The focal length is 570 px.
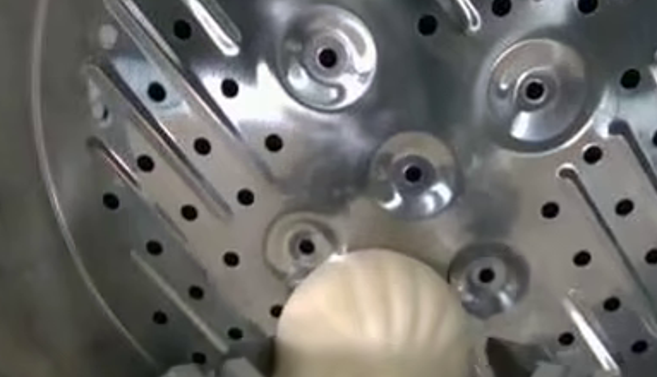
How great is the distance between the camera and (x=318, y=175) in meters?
0.22

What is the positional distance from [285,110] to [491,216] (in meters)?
0.09

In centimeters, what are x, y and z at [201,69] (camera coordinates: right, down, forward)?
(-4.6, -4.3, 21.1)

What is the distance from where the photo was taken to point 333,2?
0.20 metres

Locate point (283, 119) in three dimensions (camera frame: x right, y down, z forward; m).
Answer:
(-0.016, -0.026, 0.214)

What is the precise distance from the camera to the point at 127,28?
0.21m

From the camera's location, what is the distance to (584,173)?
20.7 cm

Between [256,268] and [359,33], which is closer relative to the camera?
[359,33]

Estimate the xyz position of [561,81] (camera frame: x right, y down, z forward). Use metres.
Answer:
(0.083, -0.038, 0.198)

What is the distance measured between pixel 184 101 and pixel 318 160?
54 millimetres

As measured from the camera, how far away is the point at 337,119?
0.21m

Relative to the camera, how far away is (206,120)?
0.710 feet

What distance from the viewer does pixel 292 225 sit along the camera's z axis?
227 millimetres

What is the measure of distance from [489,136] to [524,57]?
30mm

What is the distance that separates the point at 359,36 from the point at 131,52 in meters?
0.08

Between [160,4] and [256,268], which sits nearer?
[160,4]

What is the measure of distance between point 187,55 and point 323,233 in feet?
0.28

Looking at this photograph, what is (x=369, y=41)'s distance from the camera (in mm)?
201

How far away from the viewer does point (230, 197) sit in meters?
0.23

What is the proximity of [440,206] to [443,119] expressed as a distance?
1.34 inches
